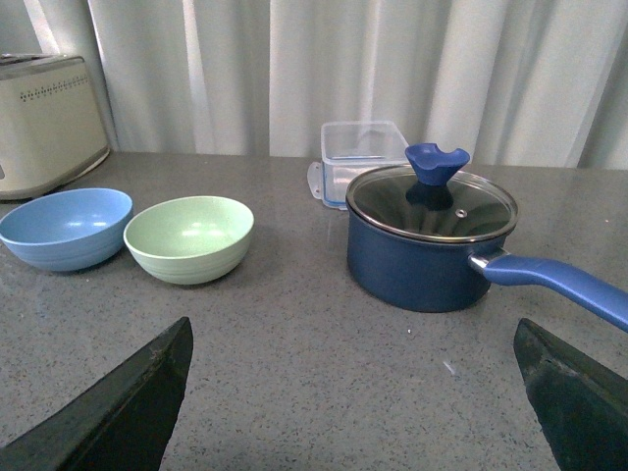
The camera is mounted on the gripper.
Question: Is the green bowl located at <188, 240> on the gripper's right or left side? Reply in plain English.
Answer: Relative to my fingers, the green bowl located at <188, 240> is on my left.

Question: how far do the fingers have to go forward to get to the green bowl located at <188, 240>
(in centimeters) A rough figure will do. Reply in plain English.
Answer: The fingertips would come level with the green bowl located at <188, 240> after a forward move of 33 centimeters.

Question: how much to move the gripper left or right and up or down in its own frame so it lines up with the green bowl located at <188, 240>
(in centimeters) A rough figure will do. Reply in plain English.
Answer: The sideways and vertical offset from the gripper's axis to the green bowl located at <188, 240> is 16 centimeters left and 17 centimeters down.

